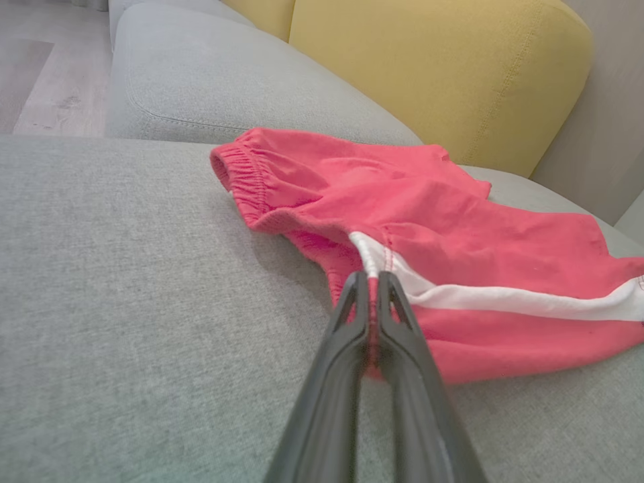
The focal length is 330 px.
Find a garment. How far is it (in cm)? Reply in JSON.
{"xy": [533, 306], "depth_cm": 18.3}
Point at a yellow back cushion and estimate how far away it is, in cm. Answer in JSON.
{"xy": [470, 66], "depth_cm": 68.5}
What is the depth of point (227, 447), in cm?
10.6
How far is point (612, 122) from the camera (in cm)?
75.1
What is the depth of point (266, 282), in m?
0.166
